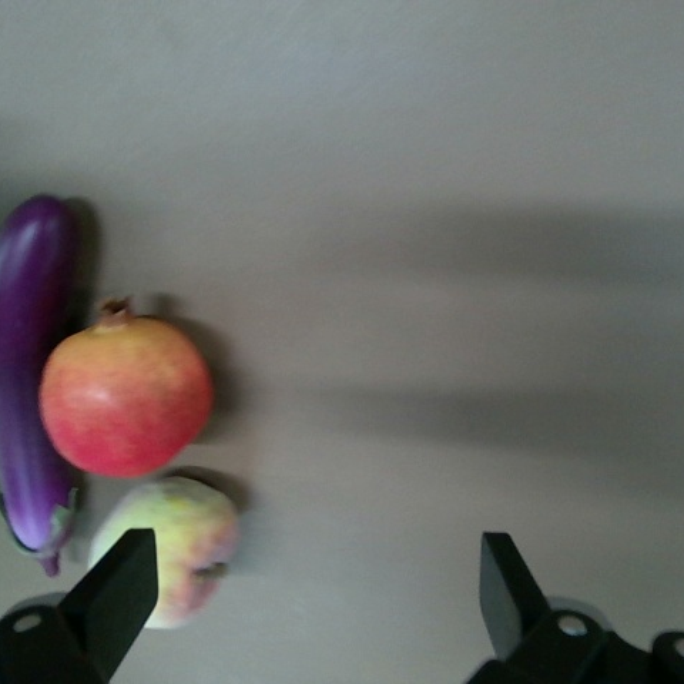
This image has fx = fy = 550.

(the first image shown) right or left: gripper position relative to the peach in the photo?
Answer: Right
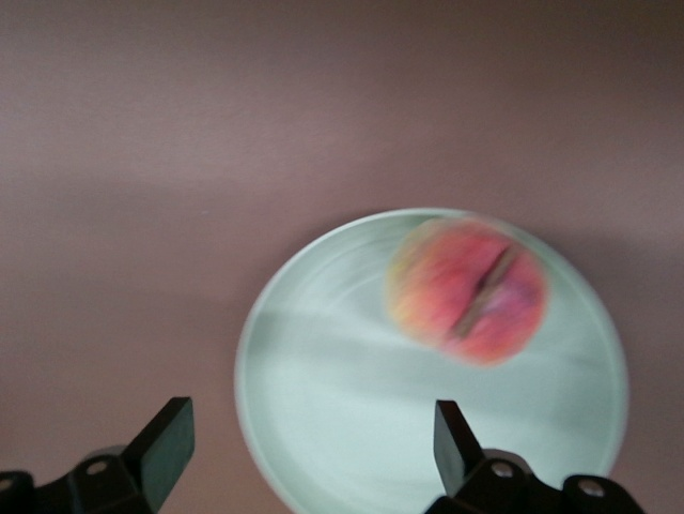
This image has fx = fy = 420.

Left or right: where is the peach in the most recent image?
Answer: Right
